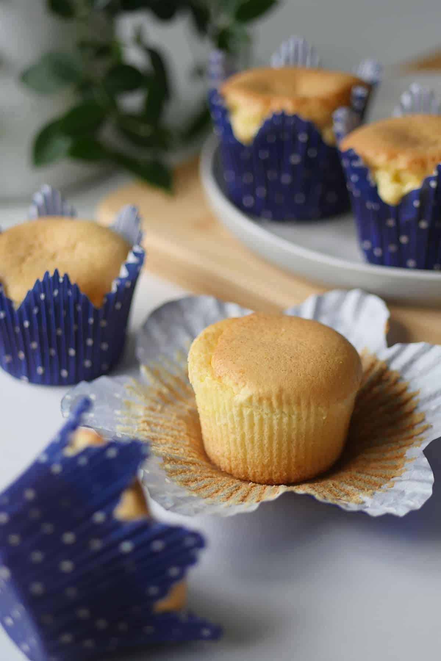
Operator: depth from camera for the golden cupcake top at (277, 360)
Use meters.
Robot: 0.409 m
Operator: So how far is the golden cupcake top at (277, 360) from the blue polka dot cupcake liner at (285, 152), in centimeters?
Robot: 16.2 cm
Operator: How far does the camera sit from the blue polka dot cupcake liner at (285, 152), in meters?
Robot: 0.542 m
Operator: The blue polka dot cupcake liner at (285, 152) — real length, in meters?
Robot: 0.086 m
